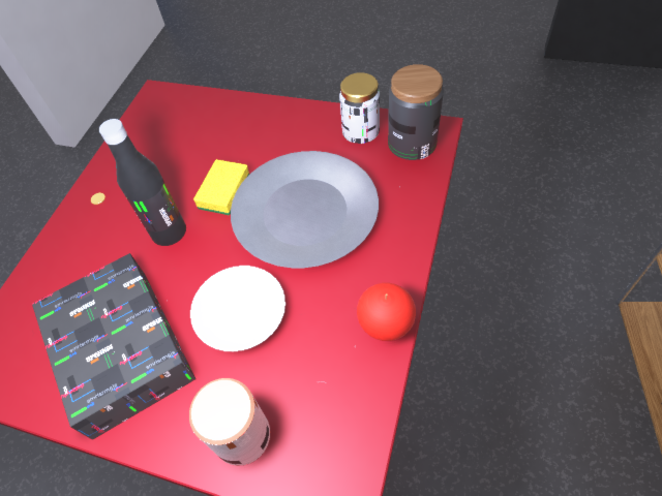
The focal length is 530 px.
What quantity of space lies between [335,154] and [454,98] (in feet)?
4.778

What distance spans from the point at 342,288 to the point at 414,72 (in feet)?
1.159

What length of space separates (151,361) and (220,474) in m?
0.166

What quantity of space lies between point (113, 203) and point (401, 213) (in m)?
0.498

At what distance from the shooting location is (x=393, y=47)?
2.419 meters

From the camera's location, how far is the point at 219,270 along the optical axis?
812 millimetres

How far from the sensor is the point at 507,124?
2087 mm

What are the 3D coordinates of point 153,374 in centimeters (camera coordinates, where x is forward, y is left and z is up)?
(65.6, 22.4, -16.0)

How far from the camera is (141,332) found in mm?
691

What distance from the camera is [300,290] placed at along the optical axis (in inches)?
30.73

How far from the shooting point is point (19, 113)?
237.7 centimetres

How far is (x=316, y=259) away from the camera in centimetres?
79.0

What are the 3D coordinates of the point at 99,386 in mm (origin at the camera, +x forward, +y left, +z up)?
(651, 291, -175)

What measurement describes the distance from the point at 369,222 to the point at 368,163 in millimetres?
142

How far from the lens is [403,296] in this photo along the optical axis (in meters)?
0.689

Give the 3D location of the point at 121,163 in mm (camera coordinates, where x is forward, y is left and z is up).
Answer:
(707, 285, 115)

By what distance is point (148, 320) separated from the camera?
2.295 ft
